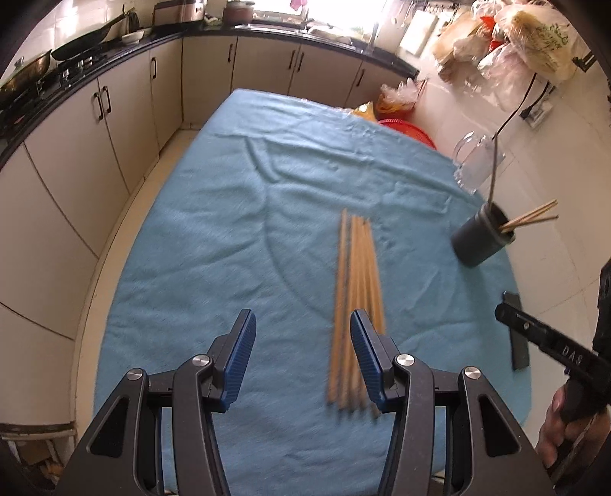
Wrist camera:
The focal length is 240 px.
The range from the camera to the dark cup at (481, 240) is 296mm.
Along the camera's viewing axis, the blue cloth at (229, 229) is 256mm out.
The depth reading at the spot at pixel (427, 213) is 376mm.
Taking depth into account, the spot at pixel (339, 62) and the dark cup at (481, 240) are 1303mm apart.
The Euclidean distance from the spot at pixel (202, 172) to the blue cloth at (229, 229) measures 106mm.
